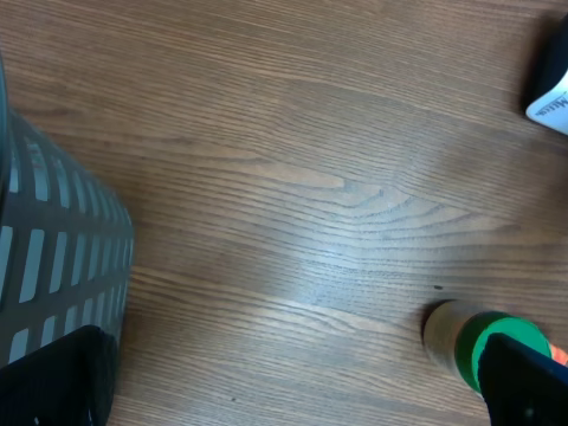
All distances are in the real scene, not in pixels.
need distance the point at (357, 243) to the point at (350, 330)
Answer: 8.2 centimeters
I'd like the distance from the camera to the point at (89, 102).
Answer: 35.4 centimeters
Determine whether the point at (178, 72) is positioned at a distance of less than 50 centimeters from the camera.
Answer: Yes
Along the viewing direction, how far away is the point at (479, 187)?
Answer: 37.8 centimeters
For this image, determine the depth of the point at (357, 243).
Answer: 36.3 centimeters
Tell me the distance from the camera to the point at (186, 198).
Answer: 35.4 centimeters
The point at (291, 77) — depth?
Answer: 37.2 centimeters
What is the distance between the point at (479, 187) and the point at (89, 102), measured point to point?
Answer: 38.2 centimeters
